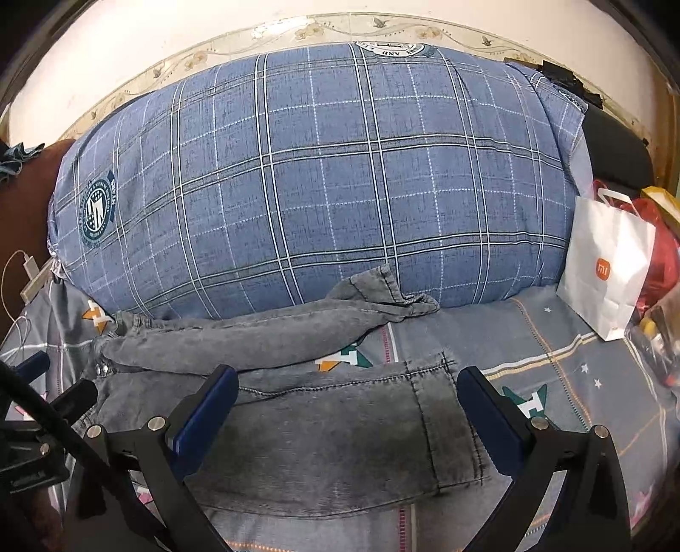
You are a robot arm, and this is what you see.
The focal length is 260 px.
Work out whether pixel [290, 441] or pixel [249, 133] is the more distant one. -> Pixel [249, 133] is further away.
Depth reading at pixel [225, 497]? -> I'd estimate 17.4cm.
How far into the scene is pixel [398, 243], counting from the camera? -> It's 36.5cm away.
Looking at this photo, what's the depth of pixel [234, 357]? -> Estimated at 30.0cm.
Can you tell how far pixel [355, 367] is from the camera? -> Estimated at 31.4cm.
Give the depth of pixel [427, 503] relative to the camera. -> 17.3cm.
Distance from pixel [225, 497] to pixel [398, 243]? -> About 38.1cm, straight-line.
